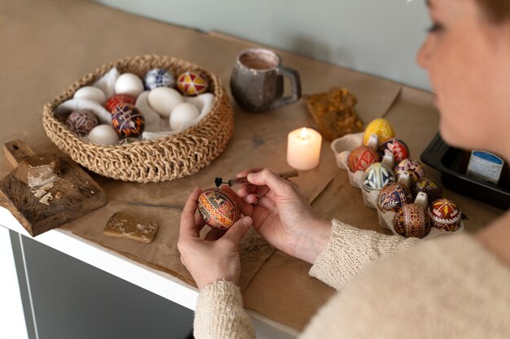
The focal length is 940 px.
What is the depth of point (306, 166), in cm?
146.2
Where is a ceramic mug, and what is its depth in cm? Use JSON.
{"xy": [262, 80], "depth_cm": 152.9}
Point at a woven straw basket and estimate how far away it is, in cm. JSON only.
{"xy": [148, 151], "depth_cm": 136.7}
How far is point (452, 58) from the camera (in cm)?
93.2
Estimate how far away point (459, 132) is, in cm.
94.9
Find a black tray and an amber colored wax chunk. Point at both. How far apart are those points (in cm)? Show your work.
Black tray: pixel (459, 180), depth ≈ 139.7 cm
Amber colored wax chunk: pixel (335, 113), depth ≈ 153.4 cm
Gap in the image plane ≈ 20.5 cm
Depth gap = 153.4 − 139.7 = 13.7 cm
Total distance = √(gap in the image plane² + depth gap²) = √(20.5² + 13.7²) = 24.7 cm
